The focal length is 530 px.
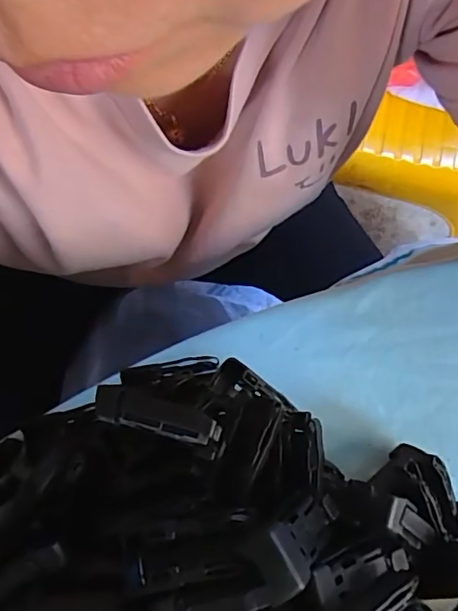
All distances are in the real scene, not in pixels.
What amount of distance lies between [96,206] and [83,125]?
0.123ft

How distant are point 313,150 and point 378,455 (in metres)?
0.148

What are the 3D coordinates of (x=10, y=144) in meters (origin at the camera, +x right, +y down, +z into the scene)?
(-0.085, -0.062, 0.205)

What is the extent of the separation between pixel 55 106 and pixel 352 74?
0.128 meters

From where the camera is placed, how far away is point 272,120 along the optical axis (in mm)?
247

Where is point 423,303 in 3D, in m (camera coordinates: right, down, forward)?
(0.099, -0.001, 0.273)

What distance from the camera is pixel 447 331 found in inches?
10.61

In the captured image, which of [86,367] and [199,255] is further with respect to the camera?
[86,367]

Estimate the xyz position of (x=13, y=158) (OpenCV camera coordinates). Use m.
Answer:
(-0.085, -0.058, 0.208)

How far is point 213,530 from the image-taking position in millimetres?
181

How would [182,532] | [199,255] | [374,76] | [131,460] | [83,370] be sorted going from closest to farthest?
[182,532]
[131,460]
[374,76]
[199,255]
[83,370]

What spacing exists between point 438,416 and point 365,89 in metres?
0.157

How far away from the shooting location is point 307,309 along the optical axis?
27.2 cm

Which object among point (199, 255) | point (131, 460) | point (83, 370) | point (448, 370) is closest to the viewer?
point (131, 460)

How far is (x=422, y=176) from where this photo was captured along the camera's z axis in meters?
0.777

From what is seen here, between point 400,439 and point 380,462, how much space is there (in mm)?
14

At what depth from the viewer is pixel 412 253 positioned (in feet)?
1.178

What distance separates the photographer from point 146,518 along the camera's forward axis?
183mm

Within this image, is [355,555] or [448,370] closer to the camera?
[355,555]

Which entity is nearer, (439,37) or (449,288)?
(439,37)

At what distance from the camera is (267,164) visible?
264 millimetres

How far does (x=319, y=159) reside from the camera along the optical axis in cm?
26.7

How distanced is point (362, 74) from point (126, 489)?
19.9 cm
